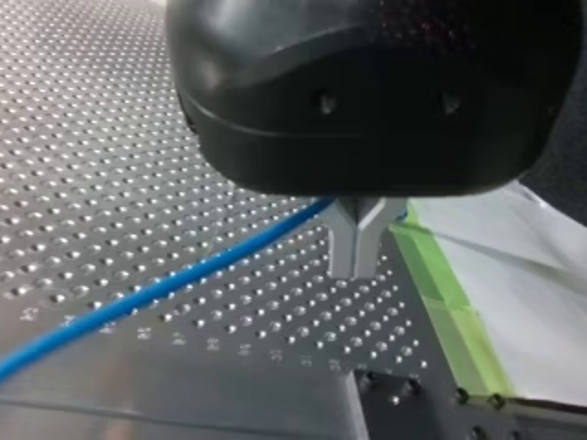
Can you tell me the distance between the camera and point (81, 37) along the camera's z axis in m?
0.638

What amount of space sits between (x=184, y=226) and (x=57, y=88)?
8.27 inches

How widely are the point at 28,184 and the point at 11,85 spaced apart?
0.498 ft

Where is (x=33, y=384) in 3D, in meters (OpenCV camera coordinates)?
(-0.124, 0.078, 0.269)

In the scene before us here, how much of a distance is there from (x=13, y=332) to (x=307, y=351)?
0.167 meters

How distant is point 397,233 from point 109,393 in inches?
12.80

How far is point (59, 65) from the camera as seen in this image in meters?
0.562

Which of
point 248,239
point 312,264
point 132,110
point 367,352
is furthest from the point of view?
point 132,110

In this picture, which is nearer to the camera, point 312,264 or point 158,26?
point 312,264

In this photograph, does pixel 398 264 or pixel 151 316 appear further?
pixel 398 264

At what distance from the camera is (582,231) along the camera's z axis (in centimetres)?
78.5

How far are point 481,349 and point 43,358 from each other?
30.7 cm

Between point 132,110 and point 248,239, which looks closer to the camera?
point 248,239

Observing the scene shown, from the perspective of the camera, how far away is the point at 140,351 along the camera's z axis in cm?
30.7

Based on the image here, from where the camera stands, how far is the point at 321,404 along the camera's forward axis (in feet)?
1.056

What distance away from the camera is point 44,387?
269 mm

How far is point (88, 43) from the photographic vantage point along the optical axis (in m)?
0.632

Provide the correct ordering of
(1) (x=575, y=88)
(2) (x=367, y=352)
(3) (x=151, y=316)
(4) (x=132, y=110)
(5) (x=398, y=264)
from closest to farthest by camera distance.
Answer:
(3) (x=151, y=316) < (2) (x=367, y=352) < (5) (x=398, y=264) < (4) (x=132, y=110) < (1) (x=575, y=88)

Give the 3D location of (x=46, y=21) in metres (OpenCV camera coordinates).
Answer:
(-0.274, -0.221, 0.641)

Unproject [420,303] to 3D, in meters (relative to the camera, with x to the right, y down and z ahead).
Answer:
(0.103, 0.068, 0.446)

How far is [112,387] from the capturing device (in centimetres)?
28.2

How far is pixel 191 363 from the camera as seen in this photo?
0.313 metres

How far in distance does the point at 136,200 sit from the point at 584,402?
37.6 centimetres
